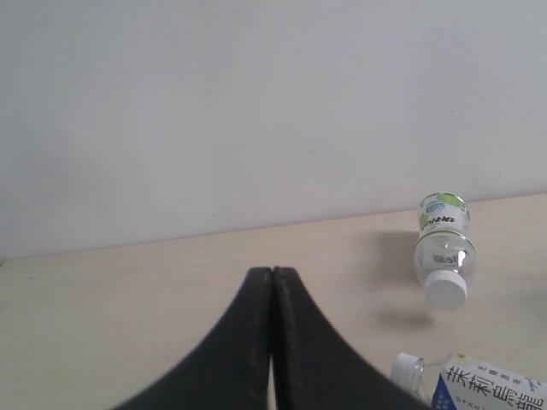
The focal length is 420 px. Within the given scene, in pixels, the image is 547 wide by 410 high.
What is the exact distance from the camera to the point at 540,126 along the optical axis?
2.292ft

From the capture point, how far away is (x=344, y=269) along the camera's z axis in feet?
1.899

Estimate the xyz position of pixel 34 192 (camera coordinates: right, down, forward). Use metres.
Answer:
(-0.374, 0.010, 0.670)

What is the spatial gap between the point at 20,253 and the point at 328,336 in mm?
769

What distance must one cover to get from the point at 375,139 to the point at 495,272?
0.262m

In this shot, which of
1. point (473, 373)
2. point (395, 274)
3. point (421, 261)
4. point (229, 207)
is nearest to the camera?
point (473, 373)

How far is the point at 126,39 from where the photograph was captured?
1.939 feet

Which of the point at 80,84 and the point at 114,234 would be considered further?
the point at 114,234

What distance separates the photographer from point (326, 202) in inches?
28.45

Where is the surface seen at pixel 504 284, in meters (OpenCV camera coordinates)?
(0.280, 0.119, 0.511)

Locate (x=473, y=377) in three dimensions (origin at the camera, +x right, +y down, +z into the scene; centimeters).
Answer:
(14.7, 14.0, 30.9)

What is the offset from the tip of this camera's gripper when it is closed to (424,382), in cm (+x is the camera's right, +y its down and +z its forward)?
(11.7, 12.1, 21.1)

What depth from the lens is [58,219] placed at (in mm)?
692

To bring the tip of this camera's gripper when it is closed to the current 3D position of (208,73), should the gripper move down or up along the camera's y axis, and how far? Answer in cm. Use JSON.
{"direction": "up", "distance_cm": 19.8}

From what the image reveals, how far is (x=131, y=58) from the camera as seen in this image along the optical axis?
602mm

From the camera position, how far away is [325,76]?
635 millimetres

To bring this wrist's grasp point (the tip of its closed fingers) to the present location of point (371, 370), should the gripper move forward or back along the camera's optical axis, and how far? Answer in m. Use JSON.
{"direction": "back", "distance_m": 0.049}

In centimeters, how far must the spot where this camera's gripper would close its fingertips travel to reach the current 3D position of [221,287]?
46.5

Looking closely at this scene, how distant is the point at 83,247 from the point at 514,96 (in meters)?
0.746

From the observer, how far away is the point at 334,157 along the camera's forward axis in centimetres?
69.0

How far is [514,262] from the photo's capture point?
0.552 m

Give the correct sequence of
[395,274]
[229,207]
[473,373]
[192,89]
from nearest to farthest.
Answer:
[473,373] < [395,274] < [192,89] < [229,207]

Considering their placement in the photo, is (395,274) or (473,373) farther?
(395,274)

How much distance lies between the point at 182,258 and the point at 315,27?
1.308ft

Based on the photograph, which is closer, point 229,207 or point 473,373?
point 473,373

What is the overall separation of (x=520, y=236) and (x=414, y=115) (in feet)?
0.769

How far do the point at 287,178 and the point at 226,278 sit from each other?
0.202 meters
